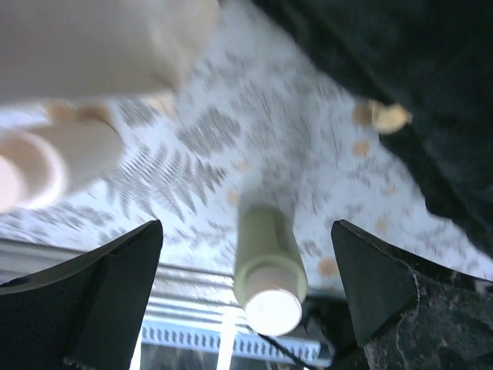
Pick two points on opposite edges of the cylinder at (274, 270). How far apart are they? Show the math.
True size ≈ 6.5 cm
Edges: (234, 270), (305, 270)
Size in pixels = 305 - 234 = 71 px
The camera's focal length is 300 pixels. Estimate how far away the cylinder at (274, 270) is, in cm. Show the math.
Distance from the camera = focal length * true size / size in pixels = 300 * 6.5 / 71 = 27.5 cm
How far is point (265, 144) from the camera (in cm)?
36.3
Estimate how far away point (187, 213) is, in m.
0.39
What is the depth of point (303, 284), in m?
0.26
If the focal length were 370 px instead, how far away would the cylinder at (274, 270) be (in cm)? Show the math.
Distance from the camera = focal length * true size / size in pixels = 370 * 6.5 / 71 = 33.9 cm
